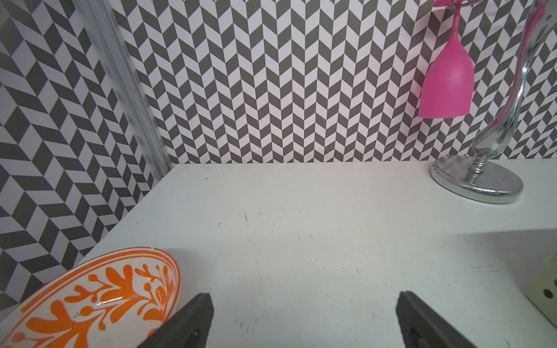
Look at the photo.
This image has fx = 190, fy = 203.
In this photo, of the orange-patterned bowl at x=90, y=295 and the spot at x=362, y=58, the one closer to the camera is the orange-patterned bowl at x=90, y=295.
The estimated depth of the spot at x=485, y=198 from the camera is 32.9 centimeters.
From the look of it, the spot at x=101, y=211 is 34.1 centimeters from the camera.
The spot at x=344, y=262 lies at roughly 24.7 centimeters from the camera.
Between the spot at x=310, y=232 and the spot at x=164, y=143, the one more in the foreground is the spot at x=310, y=232.
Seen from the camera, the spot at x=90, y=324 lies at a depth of 18.4 centimeters.
